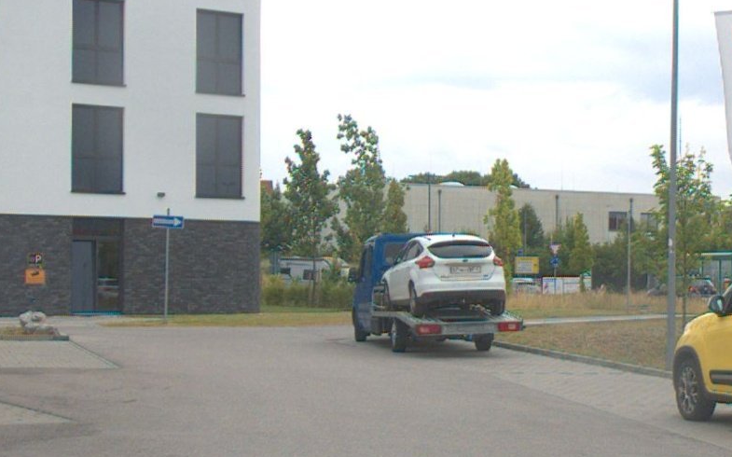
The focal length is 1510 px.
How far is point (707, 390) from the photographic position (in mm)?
15500

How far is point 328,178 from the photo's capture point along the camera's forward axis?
59.9m

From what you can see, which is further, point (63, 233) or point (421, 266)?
point (63, 233)

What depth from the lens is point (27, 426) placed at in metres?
13.4

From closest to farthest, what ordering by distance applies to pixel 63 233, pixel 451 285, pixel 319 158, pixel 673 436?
pixel 673 436, pixel 451 285, pixel 63 233, pixel 319 158

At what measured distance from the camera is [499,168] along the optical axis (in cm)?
6332

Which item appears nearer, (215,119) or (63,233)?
(63,233)

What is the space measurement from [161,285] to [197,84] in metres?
6.25

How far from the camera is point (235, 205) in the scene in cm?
4916

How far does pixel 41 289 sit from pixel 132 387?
1111 inches

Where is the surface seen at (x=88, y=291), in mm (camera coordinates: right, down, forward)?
(-8503, 1847, 46723)

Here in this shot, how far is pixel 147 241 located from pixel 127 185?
5.82 ft

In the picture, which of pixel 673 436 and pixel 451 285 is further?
pixel 451 285

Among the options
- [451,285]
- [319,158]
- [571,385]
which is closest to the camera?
[571,385]

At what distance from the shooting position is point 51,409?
1501cm

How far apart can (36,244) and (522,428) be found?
1325 inches

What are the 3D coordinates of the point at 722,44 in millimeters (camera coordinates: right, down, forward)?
(7213, -3563, 30175)

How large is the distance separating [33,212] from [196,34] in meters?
7.70

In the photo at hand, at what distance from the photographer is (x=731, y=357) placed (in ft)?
48.9

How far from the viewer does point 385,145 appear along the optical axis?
5331 cm

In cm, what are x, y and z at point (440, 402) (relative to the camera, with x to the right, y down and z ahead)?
(85, 188, 1705)

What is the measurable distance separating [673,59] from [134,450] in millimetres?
14493

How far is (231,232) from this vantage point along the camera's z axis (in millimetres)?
49027
